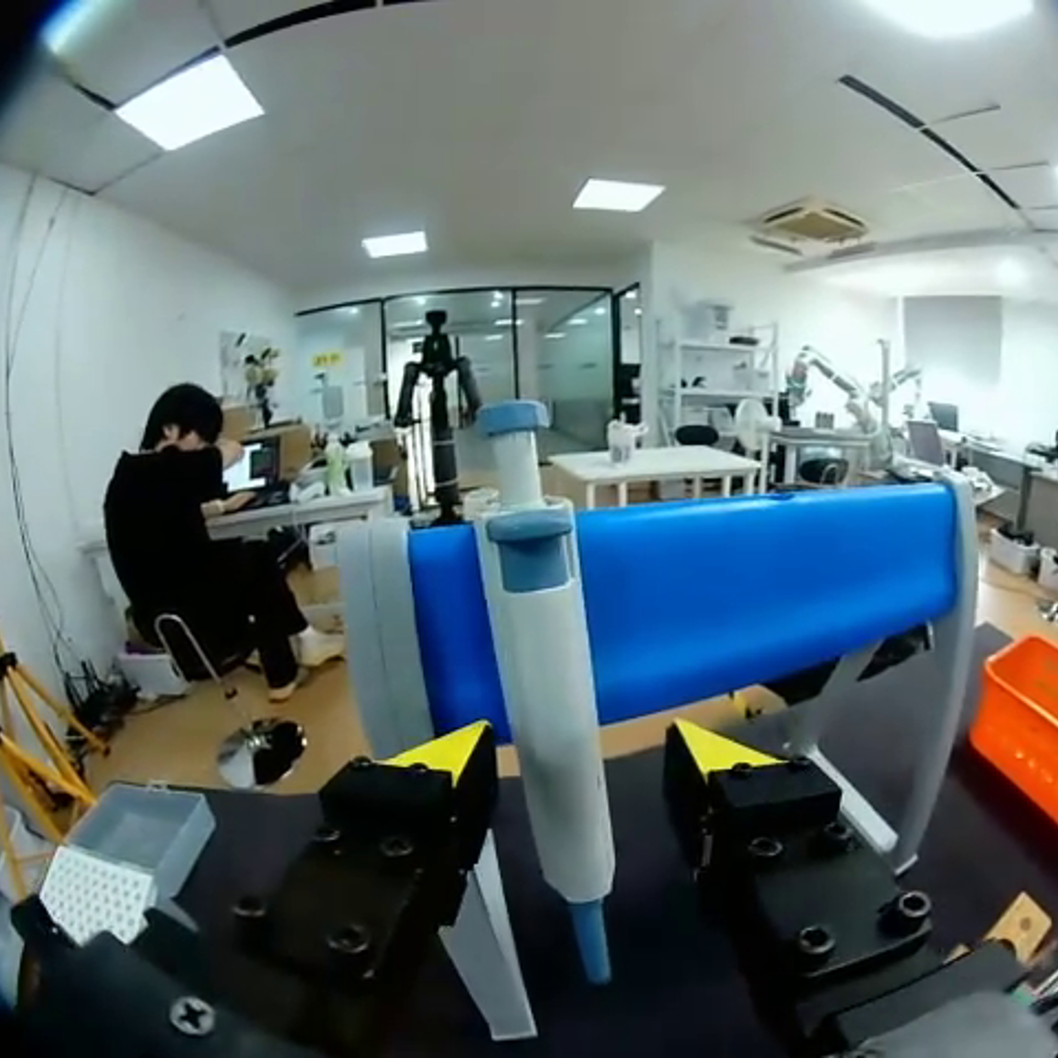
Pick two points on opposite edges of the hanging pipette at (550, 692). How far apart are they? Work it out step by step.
True size ≈ 2.3 cm
Edge pixels: (505, 698), (595, 687)
Size in the image = √((595 - 505)² + (698 - 687)²) = 91 px
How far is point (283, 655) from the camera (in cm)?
152.4
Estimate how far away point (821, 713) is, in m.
0.324
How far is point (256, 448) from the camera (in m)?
1.571
